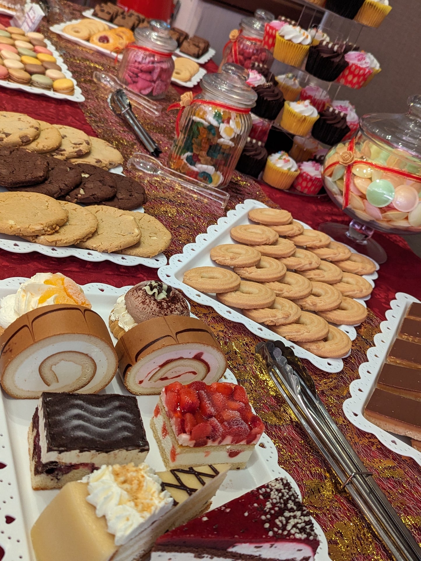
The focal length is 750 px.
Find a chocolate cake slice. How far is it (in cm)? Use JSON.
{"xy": [83, 436], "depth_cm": 56.4}
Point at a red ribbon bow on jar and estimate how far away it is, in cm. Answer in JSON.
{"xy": [191, 100], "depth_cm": 92.2}
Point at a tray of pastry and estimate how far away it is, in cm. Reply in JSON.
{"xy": [267, 288], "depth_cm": 80.2}
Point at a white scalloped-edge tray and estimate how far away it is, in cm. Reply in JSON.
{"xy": [235, 315], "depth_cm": 76.9}
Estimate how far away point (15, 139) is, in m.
0.821
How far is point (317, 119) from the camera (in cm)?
106.0
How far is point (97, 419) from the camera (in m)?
0.577
